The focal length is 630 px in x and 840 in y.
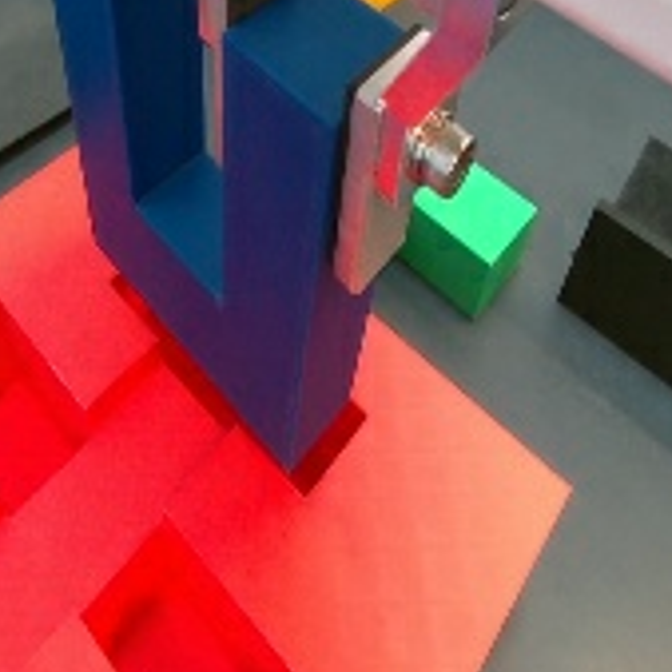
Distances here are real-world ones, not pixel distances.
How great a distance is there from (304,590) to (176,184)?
0.104 meters

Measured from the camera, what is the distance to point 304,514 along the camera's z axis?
0.200 meters

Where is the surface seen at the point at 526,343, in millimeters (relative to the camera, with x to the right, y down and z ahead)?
(93, 3, 320)

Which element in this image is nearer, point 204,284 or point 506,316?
point 204,284

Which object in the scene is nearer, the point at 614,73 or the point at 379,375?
the point at 379,375

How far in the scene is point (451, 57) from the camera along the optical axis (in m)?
0.103

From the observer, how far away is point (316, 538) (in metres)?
0.196

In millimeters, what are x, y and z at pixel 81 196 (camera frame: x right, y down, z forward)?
(-110, -45, 259)

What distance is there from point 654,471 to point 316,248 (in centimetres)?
22.0

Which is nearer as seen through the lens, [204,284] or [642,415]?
[204,284]

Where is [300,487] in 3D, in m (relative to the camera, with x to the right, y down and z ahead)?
(-0.015, 0.045, 0.248)

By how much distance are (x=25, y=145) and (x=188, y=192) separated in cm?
21.4

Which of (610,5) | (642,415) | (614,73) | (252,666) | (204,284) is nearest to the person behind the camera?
(610,5)

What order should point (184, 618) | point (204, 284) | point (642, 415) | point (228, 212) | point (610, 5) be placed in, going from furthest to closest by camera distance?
point (642, 415)
point (184, 618)
point (204, 284)
point (228, 212)
point (610, 5)

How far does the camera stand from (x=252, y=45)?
12.5 centimetres

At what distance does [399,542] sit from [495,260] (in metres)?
0.140

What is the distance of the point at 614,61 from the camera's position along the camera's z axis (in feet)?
1.524

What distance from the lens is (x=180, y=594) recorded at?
0.224 metres

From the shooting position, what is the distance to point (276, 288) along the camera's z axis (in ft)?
0.496

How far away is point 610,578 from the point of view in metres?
0.262

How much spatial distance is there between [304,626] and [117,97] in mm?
126

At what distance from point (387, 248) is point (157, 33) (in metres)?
0.082

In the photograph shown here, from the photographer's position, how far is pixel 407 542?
19.9cm
